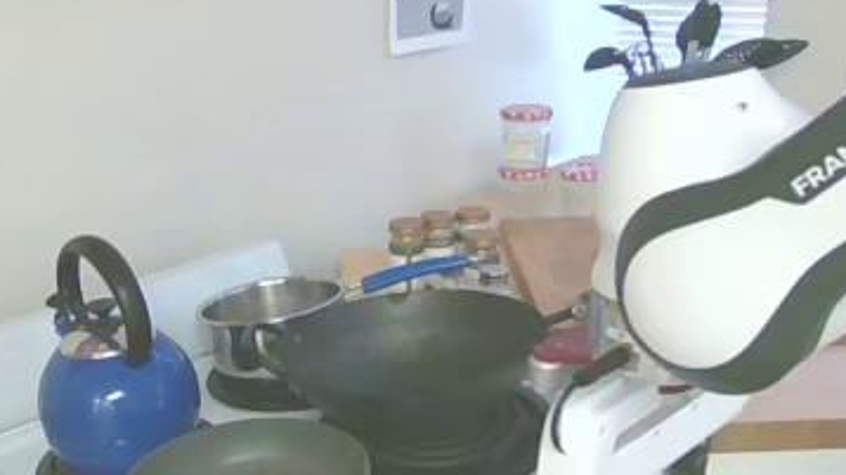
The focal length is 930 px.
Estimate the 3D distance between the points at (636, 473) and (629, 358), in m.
0.079
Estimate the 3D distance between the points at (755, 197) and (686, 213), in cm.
3.1
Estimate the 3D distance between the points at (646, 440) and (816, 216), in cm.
23.6
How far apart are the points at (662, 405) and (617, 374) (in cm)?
4.6
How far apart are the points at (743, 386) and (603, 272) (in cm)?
14.8
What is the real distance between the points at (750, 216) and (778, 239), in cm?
1.5
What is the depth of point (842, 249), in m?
0.369
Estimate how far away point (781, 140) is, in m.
0.475
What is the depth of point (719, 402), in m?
0.626
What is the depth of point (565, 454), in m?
0.549
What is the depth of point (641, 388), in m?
0.558
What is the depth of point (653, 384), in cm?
56.5
